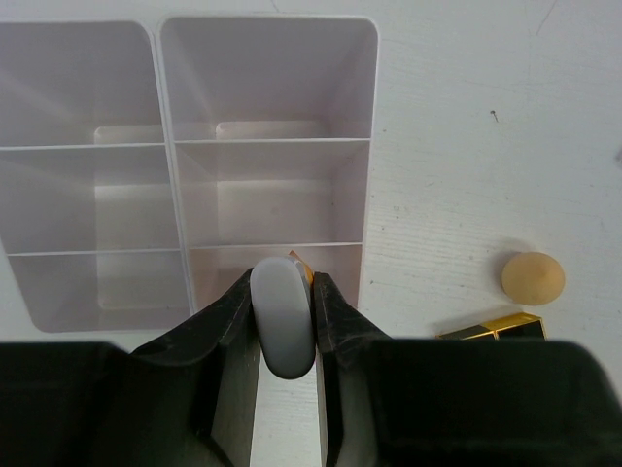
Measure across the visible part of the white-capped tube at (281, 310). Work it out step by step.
Real span: about 3.5 cm
Opposite edges: (276, 257), (289, 378)
Span in pixels = sqrt((289 - 276)^2 + (378 - 257)^2) = 122 px
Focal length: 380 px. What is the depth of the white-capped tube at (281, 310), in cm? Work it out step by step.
Depth = focal length * real span / span in pixels = 380 * 3.5 / 122 = 10.9 cm
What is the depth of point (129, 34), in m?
0.167
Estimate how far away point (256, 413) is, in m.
0.292
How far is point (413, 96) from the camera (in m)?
0.299
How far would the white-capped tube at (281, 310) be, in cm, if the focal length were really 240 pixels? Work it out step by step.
Depth = focal length * real span / span in pixels = 240 * 3.5 / 122 = 6.9 cm
